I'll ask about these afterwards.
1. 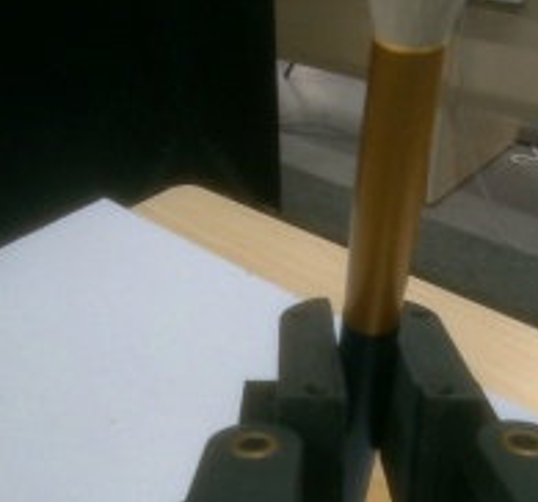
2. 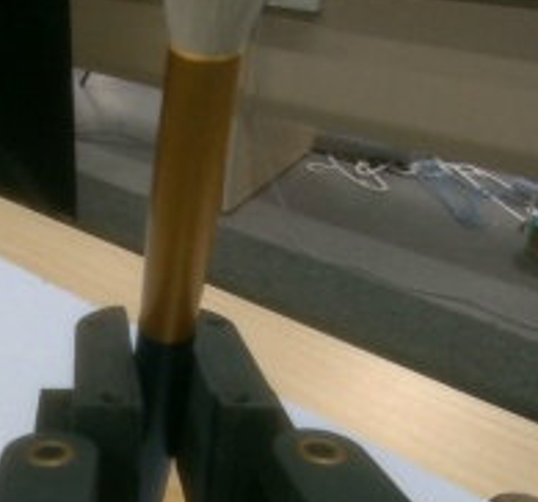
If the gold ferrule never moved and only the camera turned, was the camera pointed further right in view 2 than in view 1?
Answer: Yes.
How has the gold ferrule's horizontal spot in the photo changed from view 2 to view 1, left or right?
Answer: Right.
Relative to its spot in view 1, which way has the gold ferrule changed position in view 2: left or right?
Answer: Left.
